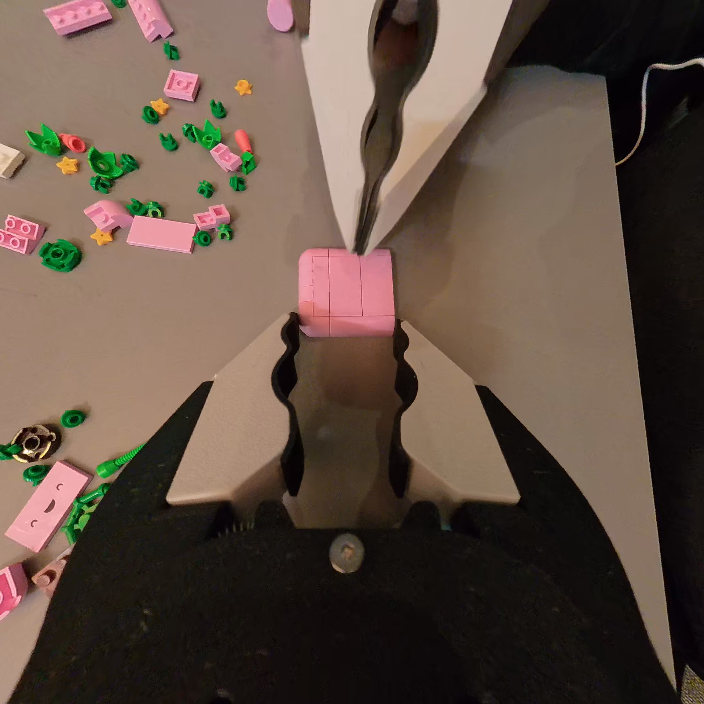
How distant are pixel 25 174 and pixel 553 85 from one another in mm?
325

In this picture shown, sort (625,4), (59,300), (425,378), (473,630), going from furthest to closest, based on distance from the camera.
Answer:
(625,4), (59,300), (425,378), (473,630)

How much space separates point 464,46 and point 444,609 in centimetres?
13.9

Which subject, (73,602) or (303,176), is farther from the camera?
(303,176)

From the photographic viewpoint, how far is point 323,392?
14.6 centimetres

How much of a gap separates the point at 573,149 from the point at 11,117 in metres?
0.332

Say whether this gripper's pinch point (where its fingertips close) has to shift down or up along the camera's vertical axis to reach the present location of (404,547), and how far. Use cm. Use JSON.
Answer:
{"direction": "down", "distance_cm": 4.8}

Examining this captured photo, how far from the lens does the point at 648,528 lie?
0.467 feet

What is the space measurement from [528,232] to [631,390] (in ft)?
0.336

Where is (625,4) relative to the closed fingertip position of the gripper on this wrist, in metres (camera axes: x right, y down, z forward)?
(0.154, -0.181, 0.014)

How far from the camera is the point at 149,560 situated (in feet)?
0.172

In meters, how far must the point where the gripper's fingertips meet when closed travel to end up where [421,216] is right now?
0.078

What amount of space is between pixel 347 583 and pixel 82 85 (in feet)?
0.912

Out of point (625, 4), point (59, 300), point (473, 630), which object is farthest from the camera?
point (625, 4)

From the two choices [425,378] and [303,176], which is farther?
[303,176]

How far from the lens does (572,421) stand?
0.152 meters

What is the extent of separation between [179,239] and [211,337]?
0.181ft

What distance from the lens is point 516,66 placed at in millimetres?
200

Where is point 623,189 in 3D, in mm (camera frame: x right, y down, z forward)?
(173, -103, 188)

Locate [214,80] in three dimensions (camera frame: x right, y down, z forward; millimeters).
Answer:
(-84, -166, 180)

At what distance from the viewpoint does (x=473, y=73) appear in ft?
0.300

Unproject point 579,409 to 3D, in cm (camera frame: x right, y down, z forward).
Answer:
(11.8, 3.0, 15.3)

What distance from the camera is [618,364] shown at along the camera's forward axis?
0.160 meters

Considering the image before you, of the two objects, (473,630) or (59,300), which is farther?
(59,300)

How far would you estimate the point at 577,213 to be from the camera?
0.179m

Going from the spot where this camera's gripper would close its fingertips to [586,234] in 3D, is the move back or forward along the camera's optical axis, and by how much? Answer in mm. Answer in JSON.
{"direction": "forward", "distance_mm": 24}

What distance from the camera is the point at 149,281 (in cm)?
15.1
